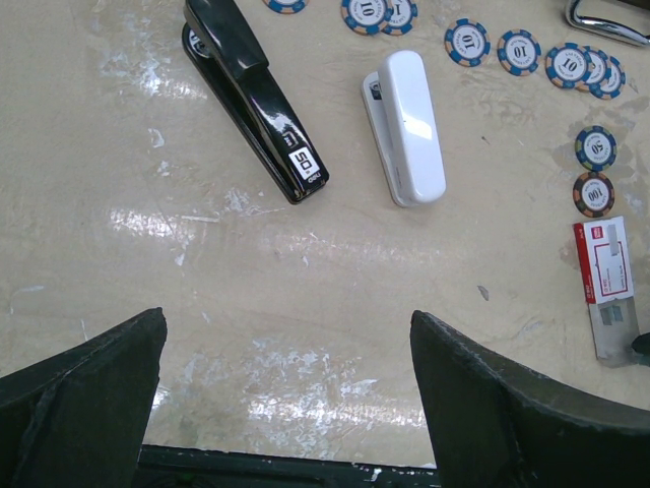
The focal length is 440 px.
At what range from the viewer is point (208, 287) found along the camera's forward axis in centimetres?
30.9

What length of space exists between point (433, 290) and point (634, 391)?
0.21m

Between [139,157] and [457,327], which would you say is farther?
[457,327]

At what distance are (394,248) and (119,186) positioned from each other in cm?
20.6

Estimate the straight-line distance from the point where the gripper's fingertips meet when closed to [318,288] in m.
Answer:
0.18

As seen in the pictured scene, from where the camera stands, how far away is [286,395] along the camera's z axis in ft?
1.04

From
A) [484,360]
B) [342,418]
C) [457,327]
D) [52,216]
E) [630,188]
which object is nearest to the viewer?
[484,360]

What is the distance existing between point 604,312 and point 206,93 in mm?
368

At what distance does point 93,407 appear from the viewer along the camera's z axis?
0.310 feet

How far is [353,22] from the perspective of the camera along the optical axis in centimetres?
34.1

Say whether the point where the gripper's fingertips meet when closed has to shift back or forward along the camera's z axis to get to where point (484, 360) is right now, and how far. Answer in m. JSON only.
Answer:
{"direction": "back", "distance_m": 0.049}

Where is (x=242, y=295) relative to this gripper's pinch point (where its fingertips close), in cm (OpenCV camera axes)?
(-4.7, 1.2, 16.6)

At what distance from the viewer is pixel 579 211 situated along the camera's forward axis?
1.240 ft

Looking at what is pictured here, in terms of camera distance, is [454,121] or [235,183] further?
[454,121]

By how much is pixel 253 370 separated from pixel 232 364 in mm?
16

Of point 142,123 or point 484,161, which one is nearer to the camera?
point 142,123

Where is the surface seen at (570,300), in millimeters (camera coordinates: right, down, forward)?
(207, 48, 371)

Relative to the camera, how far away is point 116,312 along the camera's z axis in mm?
295

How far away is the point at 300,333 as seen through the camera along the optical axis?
0.32m

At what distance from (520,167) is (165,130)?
0.28 m

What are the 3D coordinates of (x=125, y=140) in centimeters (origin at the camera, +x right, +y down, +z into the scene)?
(-14.1, -7.3, 30.3)

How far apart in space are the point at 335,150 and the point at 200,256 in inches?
5.05

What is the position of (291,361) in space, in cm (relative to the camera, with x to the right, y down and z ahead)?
(-2.4, 8.6, 31.9)

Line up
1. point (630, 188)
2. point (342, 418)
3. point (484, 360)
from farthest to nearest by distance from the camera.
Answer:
point (630, 188) > point (342, 418) > point (484, 360)

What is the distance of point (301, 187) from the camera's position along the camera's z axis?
295 mm

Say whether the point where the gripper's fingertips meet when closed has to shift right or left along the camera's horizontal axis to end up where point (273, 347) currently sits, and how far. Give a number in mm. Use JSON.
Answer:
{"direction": "left", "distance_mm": 25}

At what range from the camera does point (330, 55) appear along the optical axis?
0.34m
